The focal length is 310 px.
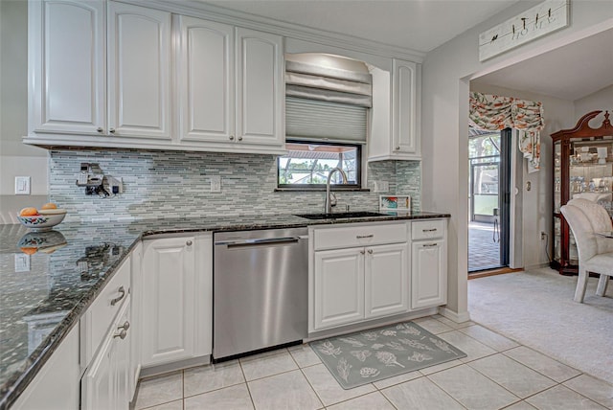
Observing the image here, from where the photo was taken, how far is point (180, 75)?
2150mm

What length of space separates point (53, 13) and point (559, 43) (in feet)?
10.3

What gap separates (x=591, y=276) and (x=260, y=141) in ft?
15.0

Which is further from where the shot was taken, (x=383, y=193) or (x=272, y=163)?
(x=383, y=193)

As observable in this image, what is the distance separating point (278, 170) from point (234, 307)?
131 centimetres

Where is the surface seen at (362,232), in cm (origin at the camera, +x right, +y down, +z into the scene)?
(43, 21, 239)

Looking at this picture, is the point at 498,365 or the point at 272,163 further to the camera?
the point at 272,163

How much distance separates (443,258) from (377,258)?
2.34ft

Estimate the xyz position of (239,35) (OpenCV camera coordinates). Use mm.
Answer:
(-491, -1248, 2305)

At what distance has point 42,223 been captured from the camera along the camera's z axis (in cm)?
171

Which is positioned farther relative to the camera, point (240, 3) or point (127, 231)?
point (240, 3)

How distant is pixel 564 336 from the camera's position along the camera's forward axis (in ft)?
7.86

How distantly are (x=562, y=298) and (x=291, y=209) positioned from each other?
2.95 metres

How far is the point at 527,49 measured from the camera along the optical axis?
2125 mm

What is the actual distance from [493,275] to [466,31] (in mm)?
3046

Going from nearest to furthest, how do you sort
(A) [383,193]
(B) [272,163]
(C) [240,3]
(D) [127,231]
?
(D) [127,231], (C) [240,3], (B) [272,163], (A) [383,193]

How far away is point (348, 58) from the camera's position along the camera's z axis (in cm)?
285

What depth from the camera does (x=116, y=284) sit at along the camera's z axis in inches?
46.4

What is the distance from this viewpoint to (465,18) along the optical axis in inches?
94.2

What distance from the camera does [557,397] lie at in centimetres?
170

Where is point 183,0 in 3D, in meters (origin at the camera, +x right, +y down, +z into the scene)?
(-0.83, -1.38, 2.11)

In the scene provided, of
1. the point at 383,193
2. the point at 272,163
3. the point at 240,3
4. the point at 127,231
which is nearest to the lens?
the point at 127,231

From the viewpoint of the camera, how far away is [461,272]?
106 inches
